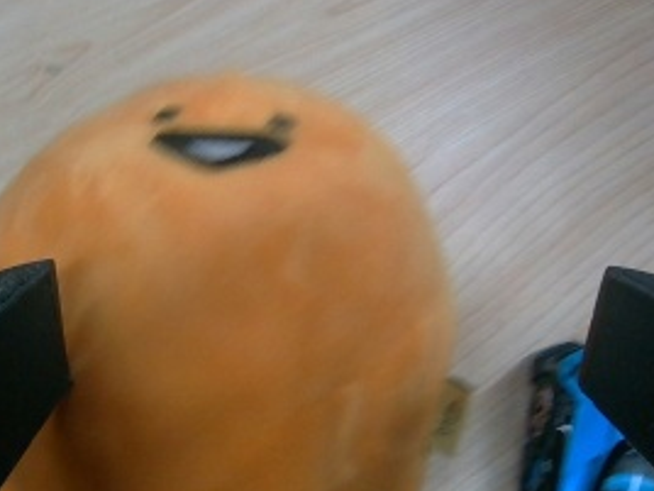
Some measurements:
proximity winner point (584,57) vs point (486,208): Point (486,208).
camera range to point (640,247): 0.209 m.
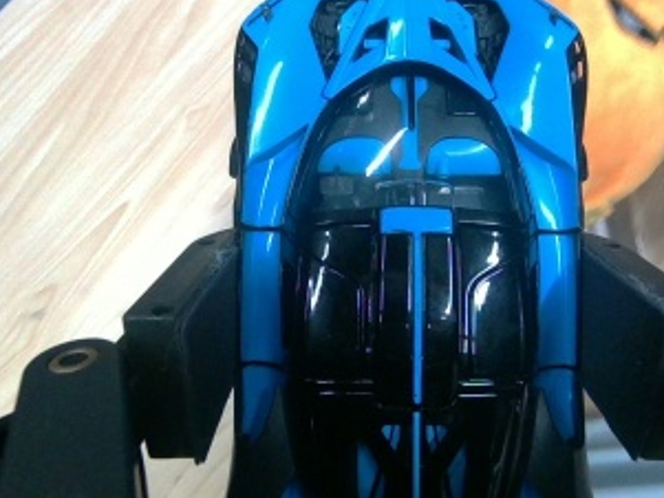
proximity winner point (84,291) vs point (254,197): Point (254,197).
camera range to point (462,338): 0.078 m.
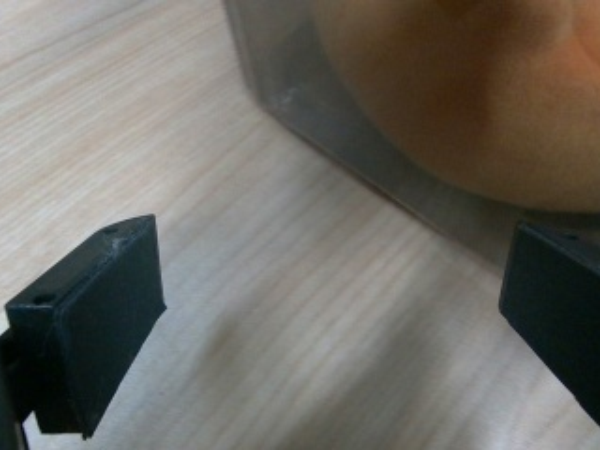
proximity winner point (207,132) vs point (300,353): Point (300,353).
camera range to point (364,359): 0.119 m.
